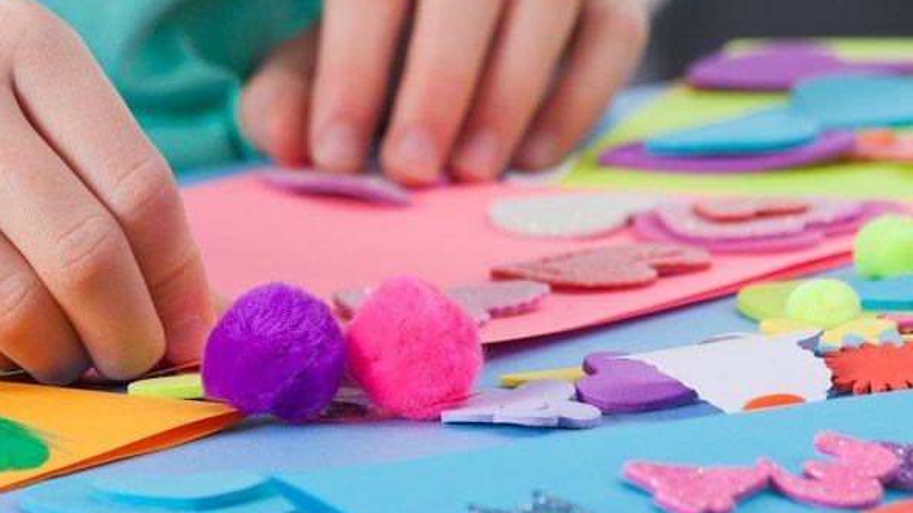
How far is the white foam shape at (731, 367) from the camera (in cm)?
61.6
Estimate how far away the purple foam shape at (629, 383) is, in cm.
60.8
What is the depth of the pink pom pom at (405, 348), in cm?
60.9
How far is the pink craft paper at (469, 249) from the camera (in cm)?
76.3
